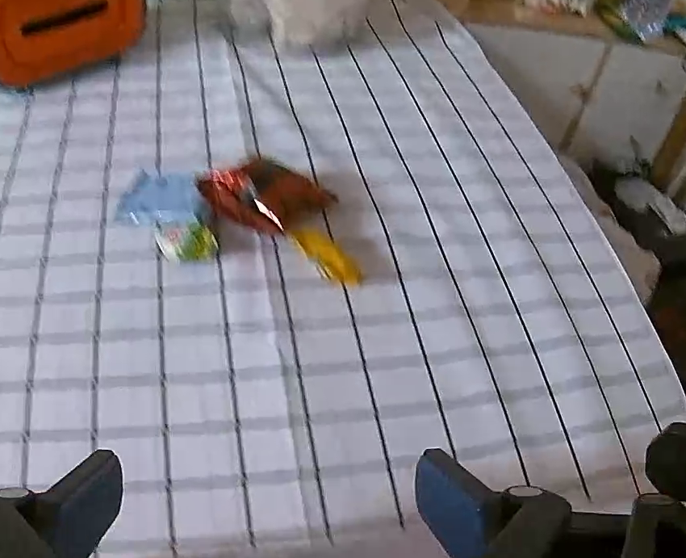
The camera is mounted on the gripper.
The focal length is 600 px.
How much larger is the depth of the surface at (422, 262) than that of the surface at (219, 325)? No need to be exact.
73 millimeters

Report the depth value at the surface at (550, 351). No need to be exact.
465 millimeters

Distance of the surface at (333, 70) from the lens? No need to be exact.
684 millimeters

From where the camera is, is the surface at (571, 258) the more distant one compared to the surface at (658, 89)?
no

does the surface at (513, 312) sit further than 1100 millimeters away from the lens
no

